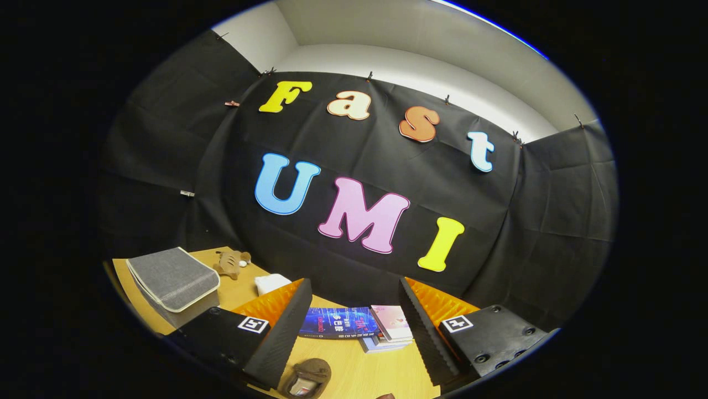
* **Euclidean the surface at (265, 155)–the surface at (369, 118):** 23.6 inches.
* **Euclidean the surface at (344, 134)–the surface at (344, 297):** 36.2 inches.
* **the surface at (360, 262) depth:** 31.3 inches.
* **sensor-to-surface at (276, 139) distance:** 34.0 inches.
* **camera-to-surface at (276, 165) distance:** 33.6 inches.
